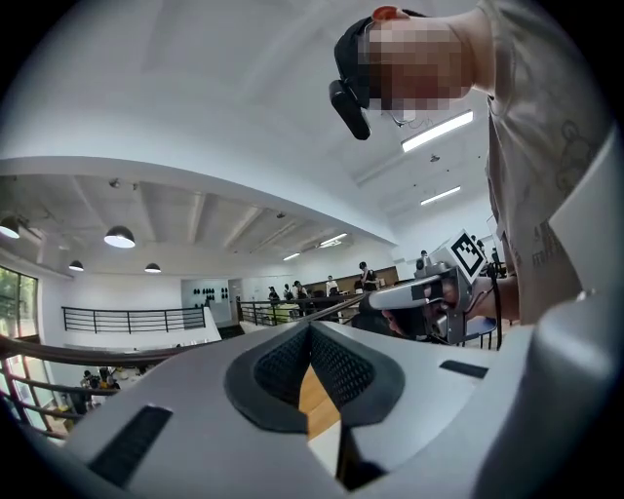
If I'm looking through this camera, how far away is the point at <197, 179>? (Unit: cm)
about 86.6 cm
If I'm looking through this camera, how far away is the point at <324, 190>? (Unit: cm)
about 202.1 cm
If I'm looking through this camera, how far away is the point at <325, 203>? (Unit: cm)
about 190.9 cm
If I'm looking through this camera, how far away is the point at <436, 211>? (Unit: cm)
about 383.5 cm
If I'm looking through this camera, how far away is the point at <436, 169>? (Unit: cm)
about 271.2 cm
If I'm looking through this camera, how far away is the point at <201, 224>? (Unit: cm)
about 394.6 cm
